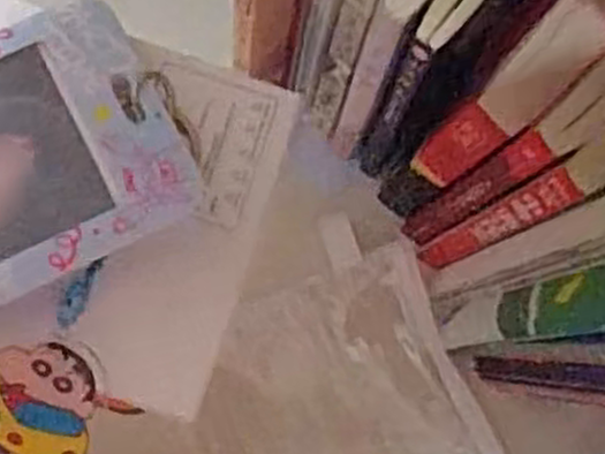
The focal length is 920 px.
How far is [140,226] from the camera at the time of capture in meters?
0.21

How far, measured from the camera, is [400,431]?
0.65 meters

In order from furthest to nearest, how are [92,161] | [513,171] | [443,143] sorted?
[443,143] → [513,171] → [92,161]

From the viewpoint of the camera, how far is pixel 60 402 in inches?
8.80

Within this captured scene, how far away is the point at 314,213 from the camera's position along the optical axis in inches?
26.29

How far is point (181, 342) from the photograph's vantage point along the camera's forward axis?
22.9 centimetres

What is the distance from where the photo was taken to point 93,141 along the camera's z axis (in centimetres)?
22.3

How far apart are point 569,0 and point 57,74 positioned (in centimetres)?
34.9

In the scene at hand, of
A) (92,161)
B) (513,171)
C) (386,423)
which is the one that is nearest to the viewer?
(92,161)

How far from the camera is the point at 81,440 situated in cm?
22.7

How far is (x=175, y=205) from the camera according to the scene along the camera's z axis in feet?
0.71

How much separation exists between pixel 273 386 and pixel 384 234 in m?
0.14

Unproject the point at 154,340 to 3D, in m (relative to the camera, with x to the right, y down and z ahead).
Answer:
(-0.037, 0.028, 0.226)

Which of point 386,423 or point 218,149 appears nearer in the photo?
point 218,149

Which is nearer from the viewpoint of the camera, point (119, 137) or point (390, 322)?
point (119, 137)

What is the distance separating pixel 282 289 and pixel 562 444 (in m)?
0.23

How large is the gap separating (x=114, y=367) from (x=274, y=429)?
44.5cm

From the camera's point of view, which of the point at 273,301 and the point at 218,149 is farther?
the point at 273,301

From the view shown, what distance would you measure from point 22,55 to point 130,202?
51mm

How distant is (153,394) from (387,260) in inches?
17.88

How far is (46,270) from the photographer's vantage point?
20.9 centimetres

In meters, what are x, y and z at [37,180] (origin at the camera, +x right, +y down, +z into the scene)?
(-0.064, -0.011, 0.221)

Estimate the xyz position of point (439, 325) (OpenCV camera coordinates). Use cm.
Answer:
(9.7, 7.1, 66.1)
